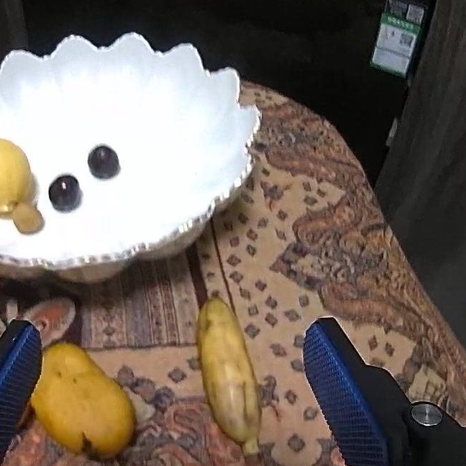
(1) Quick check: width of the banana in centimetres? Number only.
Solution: 2.9
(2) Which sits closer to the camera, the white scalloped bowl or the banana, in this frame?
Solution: banana
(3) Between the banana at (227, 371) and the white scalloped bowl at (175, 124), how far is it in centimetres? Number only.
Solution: 24.0
